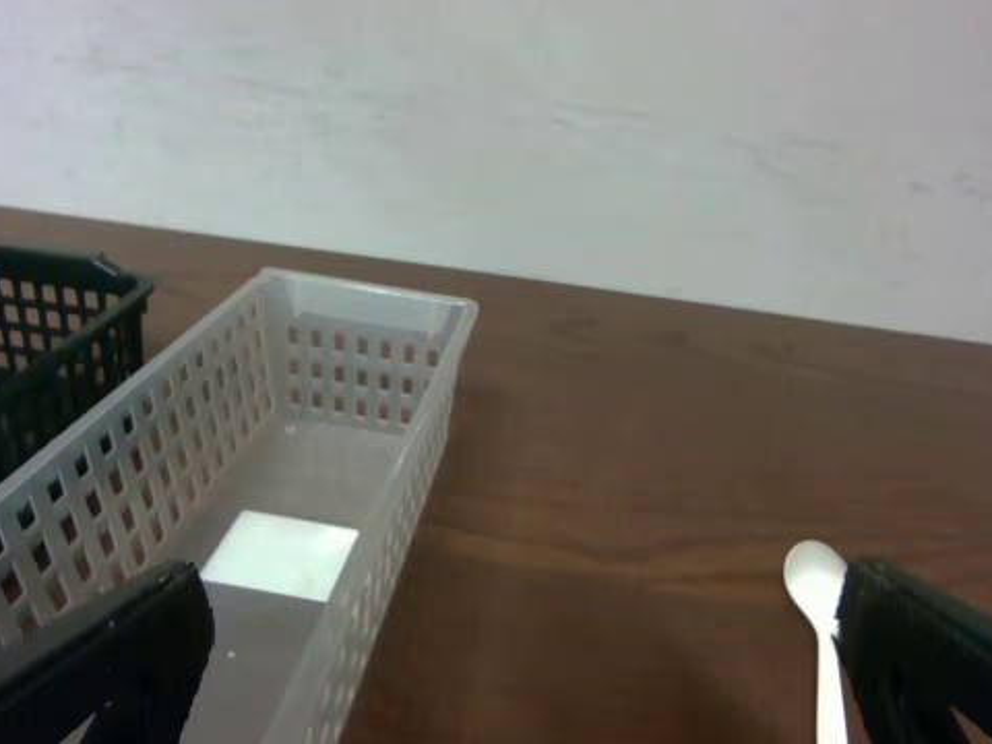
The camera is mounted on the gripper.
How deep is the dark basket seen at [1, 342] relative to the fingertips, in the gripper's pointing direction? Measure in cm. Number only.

28.7

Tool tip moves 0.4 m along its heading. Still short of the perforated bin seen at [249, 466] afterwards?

no

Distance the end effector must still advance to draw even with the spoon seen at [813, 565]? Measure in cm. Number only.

19.9

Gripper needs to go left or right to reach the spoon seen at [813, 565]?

right

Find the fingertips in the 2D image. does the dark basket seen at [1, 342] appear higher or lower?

higher

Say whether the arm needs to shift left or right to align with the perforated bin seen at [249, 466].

left

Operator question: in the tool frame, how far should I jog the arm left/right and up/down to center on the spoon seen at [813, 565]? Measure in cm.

right by 15.4, then down by 16.2

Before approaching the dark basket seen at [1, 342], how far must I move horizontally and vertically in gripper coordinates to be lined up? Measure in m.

left by 0.301, then down by 0.076

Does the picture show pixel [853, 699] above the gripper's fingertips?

no

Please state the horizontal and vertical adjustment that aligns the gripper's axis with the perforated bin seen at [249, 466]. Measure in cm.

left by 14.3, then down by 12.6

